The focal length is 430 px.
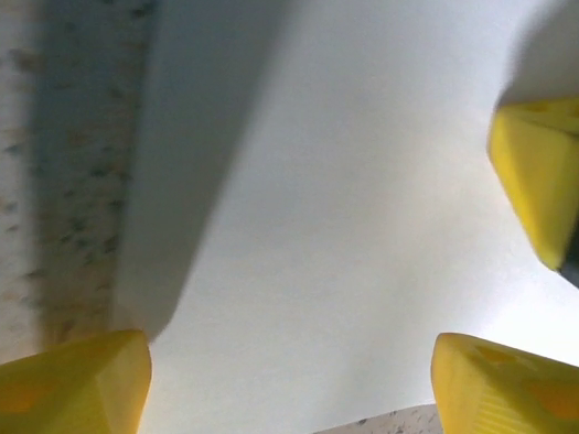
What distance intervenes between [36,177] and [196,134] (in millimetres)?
31

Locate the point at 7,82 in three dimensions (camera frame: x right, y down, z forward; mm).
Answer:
(-47, -22, 69)

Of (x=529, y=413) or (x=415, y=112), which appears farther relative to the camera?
(x=415, y=112)

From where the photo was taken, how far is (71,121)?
2.97 inches

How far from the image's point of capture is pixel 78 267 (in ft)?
0.28

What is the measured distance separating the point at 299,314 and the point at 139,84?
72 mm

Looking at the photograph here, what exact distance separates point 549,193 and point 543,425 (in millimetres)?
53

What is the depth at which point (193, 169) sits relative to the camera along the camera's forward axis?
0.296 ft

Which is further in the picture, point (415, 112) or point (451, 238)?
point (451, 238)

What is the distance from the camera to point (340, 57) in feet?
0.33

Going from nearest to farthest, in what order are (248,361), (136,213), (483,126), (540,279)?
(136,213)
(248,361)
(483,126)
(540,279)

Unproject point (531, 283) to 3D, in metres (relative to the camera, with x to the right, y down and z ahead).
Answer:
(0.102, 0.028, 0.184)

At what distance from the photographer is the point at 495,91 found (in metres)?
0.13

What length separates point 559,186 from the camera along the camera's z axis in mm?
91

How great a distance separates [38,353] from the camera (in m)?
0.09

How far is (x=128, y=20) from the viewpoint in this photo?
0.07m

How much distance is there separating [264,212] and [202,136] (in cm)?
2.4

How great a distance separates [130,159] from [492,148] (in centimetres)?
10.0

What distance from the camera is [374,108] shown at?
0.361 ft

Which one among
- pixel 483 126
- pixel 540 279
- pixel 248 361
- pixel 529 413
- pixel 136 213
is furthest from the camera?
pixel 540 279

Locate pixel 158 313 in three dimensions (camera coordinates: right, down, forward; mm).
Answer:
(-29, 22, 96)

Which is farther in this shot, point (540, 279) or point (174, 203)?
point (540, 279)

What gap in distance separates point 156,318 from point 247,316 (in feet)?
0.08
